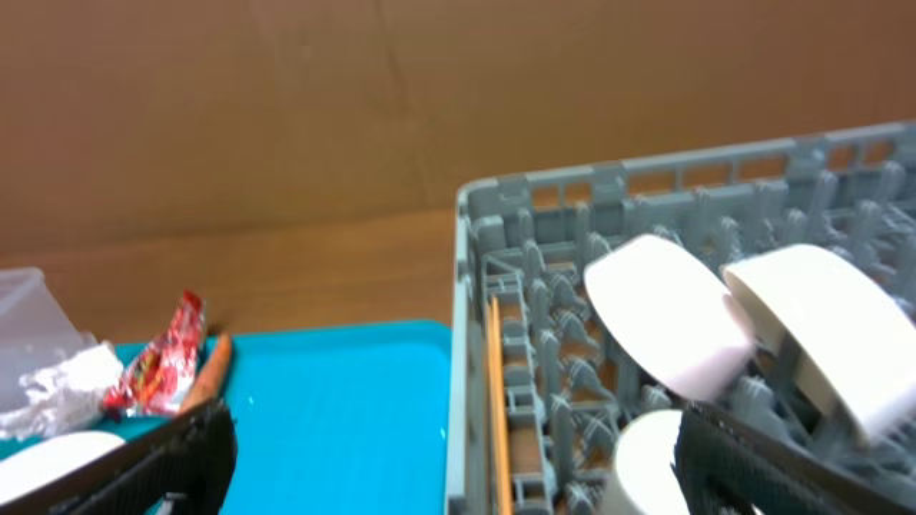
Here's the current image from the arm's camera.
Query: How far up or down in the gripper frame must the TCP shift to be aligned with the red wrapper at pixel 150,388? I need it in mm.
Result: Down: 219mm.
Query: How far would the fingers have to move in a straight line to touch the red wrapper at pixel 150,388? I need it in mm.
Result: Around 446mm.
